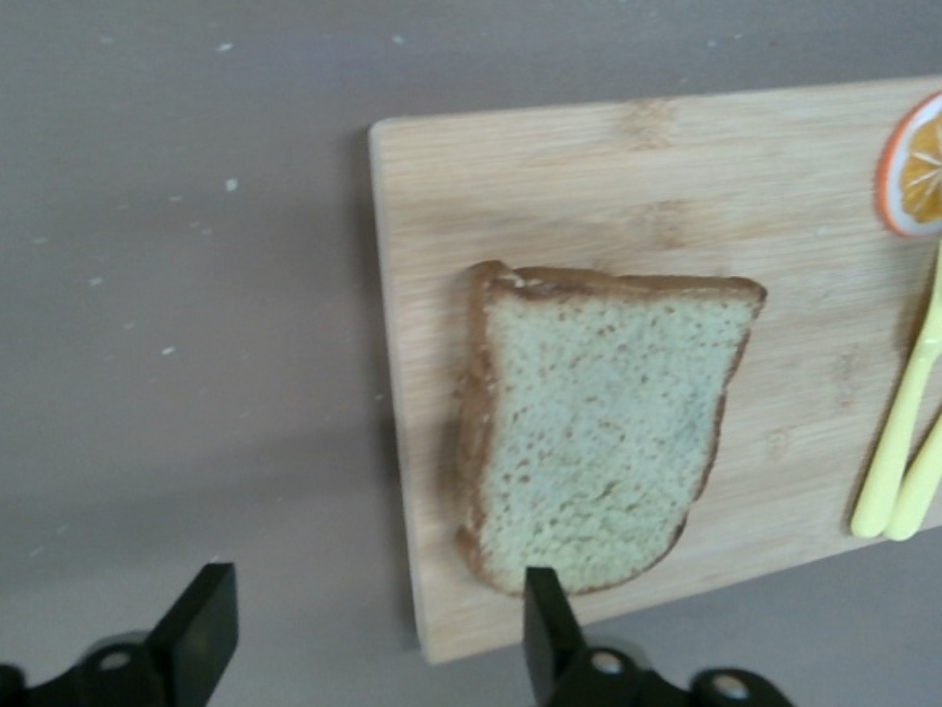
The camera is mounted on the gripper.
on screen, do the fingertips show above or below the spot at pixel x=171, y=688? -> above
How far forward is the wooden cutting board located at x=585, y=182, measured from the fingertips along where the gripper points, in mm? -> approx. 76 millimeters
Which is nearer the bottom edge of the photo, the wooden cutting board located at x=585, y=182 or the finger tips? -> the finger tips
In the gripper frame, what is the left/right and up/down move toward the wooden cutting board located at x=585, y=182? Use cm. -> right 6.9 centimeters, up 11.7 centimeters
